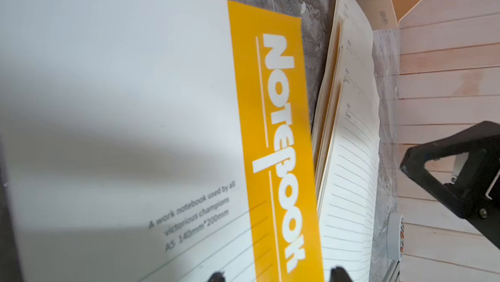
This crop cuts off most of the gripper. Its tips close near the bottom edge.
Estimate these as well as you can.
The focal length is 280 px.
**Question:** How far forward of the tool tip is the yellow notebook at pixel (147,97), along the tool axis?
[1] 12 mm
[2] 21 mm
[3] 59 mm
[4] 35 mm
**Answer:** [4] 35 mm

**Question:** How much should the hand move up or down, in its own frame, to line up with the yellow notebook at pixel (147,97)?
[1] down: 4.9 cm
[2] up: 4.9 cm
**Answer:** [2] up: 4.9 cm

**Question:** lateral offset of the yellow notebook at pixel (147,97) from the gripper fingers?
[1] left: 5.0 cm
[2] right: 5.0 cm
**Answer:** [1] left: 5.0 cm

